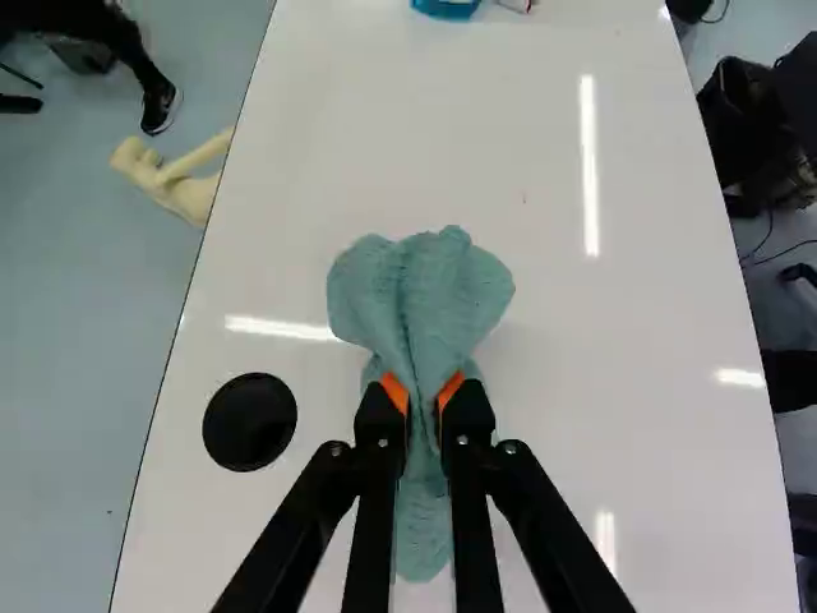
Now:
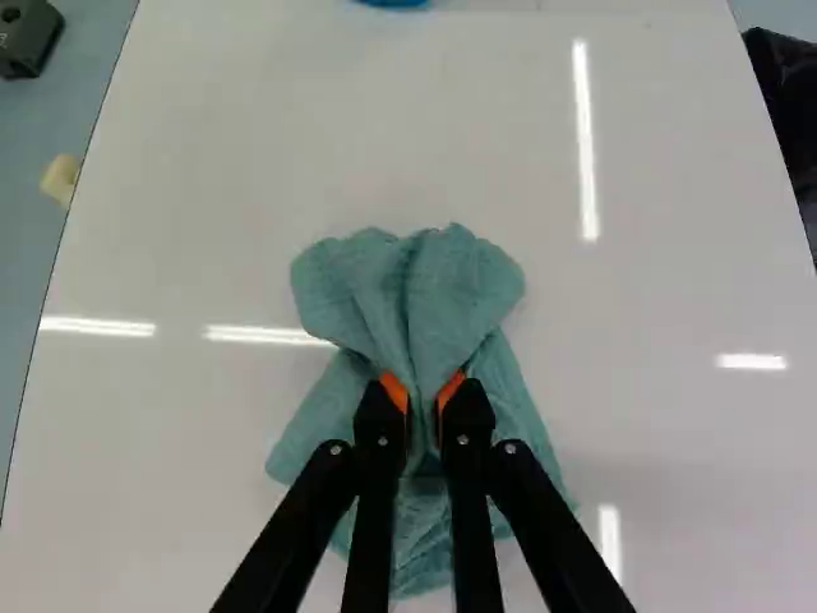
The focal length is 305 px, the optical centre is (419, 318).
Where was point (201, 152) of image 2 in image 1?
[320, 109]
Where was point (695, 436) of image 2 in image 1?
[620, 279]
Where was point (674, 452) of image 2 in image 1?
[606, 287]
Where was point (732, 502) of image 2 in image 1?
[643, 317]
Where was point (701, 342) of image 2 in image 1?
[627, 230]
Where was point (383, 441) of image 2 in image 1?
on the gripper
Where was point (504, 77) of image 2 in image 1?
[513, 77]
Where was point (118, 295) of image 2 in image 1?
[267, 186]
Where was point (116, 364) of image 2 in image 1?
[267, 223]
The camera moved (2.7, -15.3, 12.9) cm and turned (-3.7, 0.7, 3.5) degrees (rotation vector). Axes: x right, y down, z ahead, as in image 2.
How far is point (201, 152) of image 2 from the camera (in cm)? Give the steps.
Same point in image 1: (320, 109)
Lens distortion: small
Corrected for the turn = (320, 109) rotated by (3.7, -0.7, -3.5) degrees = (297, 85)
Disparity in x = 297 - 201 = 96 px
Pixels from centre = 297 - 419 = -122 px
Depth = (focal length · move right - pixels from centre · move ahead) / disparity = (305 · 2.7 - (-122) · 12.9) / 96 = (823.5 - (-1573.8)) / 96 = 2397.3 / 96 = 25.0 cm
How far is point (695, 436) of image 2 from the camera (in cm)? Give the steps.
Same point in image 1: (620, 279)
Lens distortion: small
Corrected for the turn = (620, 279) rotated by (3.7, -0.7, -3.5) degrees = (614, 247)
Disparity in y = 247 - 436 = -189 px
Pixels from centre = 247 - 318 = -71 px
Depth = (focal length · move down - pixels from centre · move ahead) / disparity = (305 · (-15.3) - (-71) · 12.9) / (-189) = (-4666.5 - (-915.9)) / (-189) = -3750.6 / (-189) = 19.8 cm
